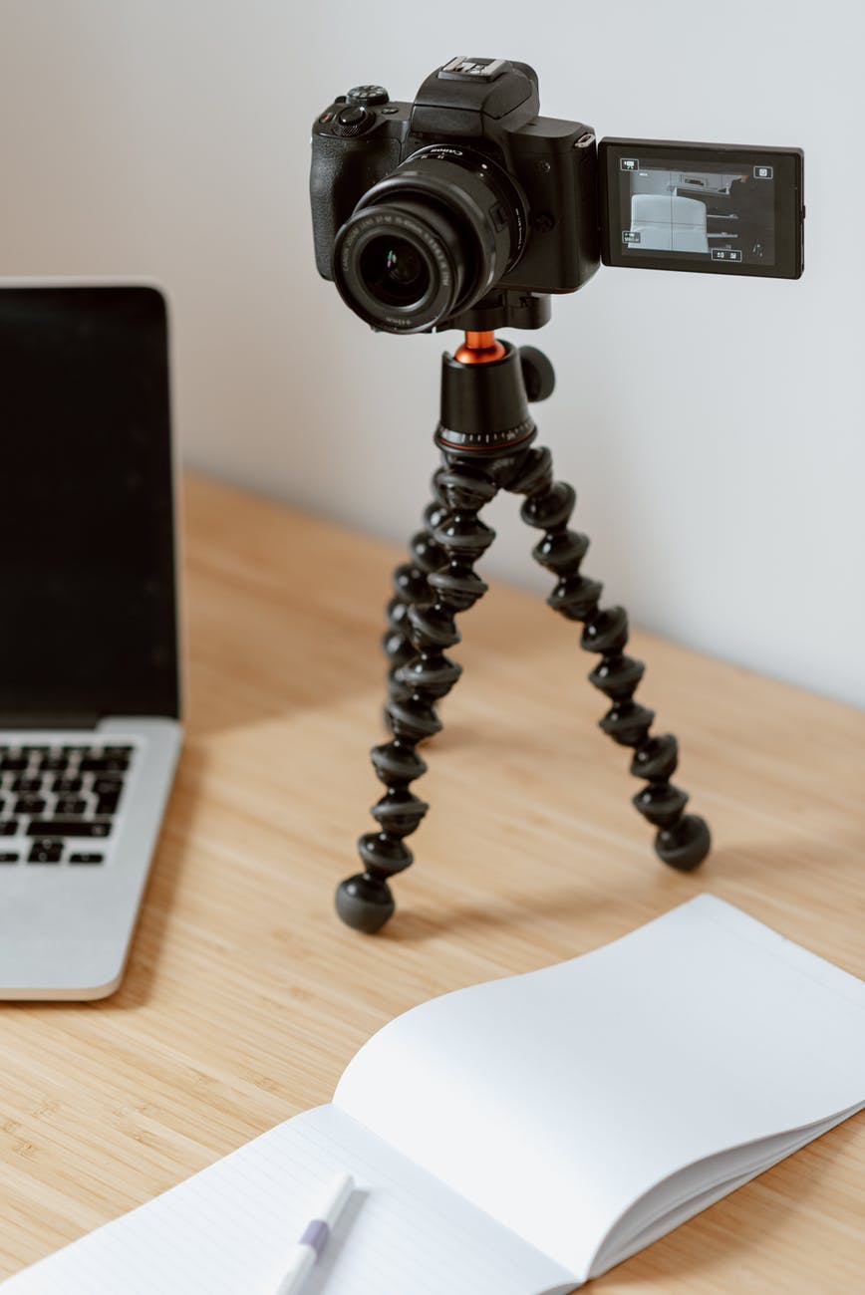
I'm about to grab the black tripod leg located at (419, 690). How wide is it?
0.8 inches.

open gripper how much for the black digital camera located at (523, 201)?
3.8 inches.

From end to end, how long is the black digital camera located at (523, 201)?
7.1 inches.

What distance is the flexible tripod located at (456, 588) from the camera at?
38.2 inches.

